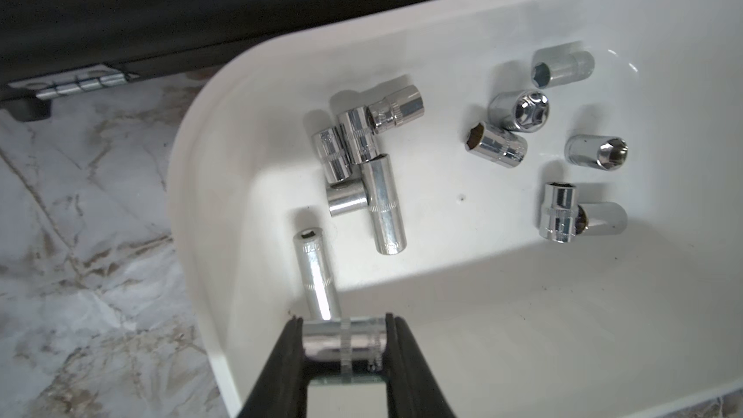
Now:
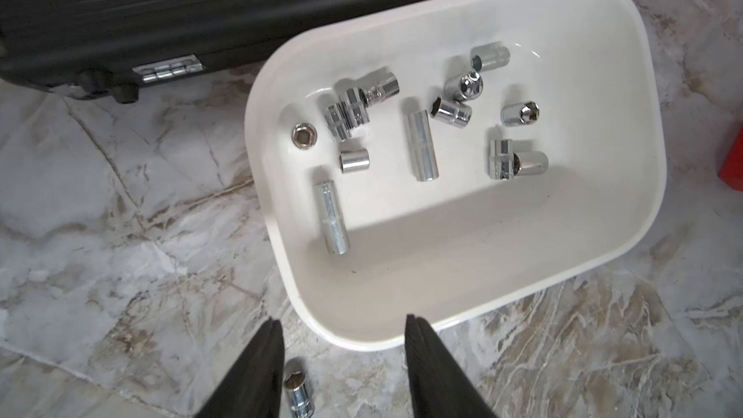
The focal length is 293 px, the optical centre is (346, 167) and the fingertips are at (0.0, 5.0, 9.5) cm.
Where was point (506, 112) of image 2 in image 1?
[573, 145]
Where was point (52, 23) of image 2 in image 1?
out of view
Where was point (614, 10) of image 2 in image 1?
out of view
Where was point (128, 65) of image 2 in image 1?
[5, 80]
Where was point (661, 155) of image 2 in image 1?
out of view
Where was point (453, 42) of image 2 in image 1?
[509, 44]
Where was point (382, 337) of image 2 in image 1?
out of view
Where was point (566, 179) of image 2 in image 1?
[648, 242]
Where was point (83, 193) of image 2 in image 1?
out of view
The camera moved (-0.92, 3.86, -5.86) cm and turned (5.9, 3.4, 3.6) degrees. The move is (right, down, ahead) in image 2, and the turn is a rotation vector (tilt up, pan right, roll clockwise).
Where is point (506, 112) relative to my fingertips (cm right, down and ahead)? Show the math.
Same point in image 1: (573, 145)
Lens distortion: small
Corrected for the turn = (573, 145) rotated by (-5.9, -3.4, -3.6) degrees = (545, 162)
Shift in y = 162 - 112 = 50 px
Pixels from centre = 162 - 167 = -5 px
Depth = (focal length * move down - pixels from centre * move ahead) / shift = (293 * 3.86 - (-5) * (-5.86)) / 50 = (1130.98 - 29.3) / 50 = 1101.68 / 50 = 22.0 cm
Right of the camera: about 12.0 cm
Down from the camera: about -3.9 cm
Offset = (right, down, depth) - fingertips = (12.0, -3.9, 22.0) - (0.0, 5.0, 9.5) = (12.0, -8.9, 12.5) cm
Between the fingers? no
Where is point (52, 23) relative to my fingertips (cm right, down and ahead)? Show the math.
Same point in image 1: out of view, so can't triangulate
Depth by eye: about 13.0 cm
Right of the camera: about -13.1 cm
Down from the camera: about -6.0 cm
Offset = (right, down, depth) - fingertips = (-13.1, -6.0, 13.0) - (0.0, 5.0, 9.5) = (-13.1, -11.0, 3.5) cm
Between the fingers? no
